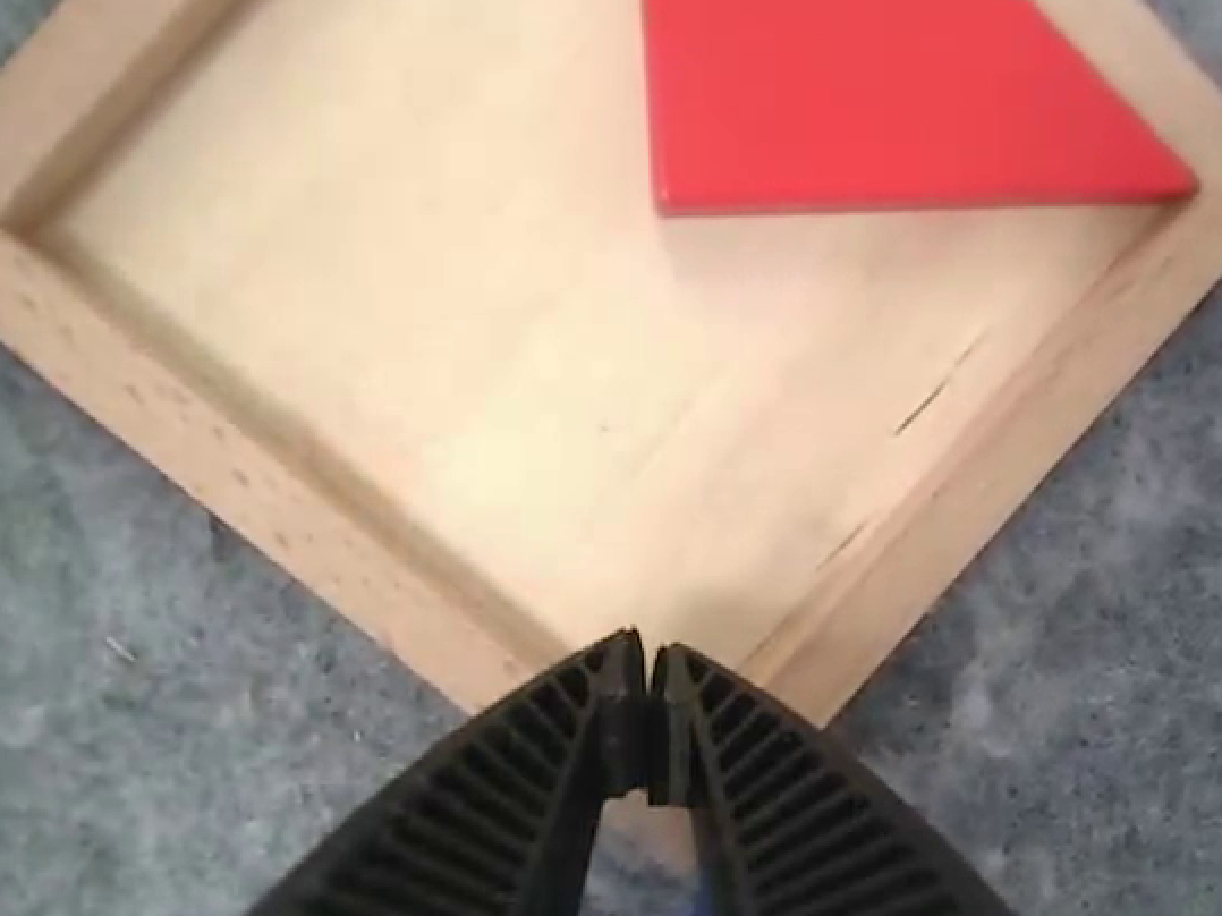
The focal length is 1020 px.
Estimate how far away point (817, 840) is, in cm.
9.1
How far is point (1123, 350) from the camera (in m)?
0.133
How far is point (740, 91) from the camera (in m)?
0.123
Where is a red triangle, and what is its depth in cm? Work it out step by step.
Location: (887, 87)
Endpoints: (647, 90), (1102, 77)
Size in the image = sqrt((1102 - 647)**2 + (90 - 77)**2) = 455 px
Real size ~ 5.6 cm
Depth = focal length * real size / size in the image = 1020 * 5.6 / 455 = 12.6 cm
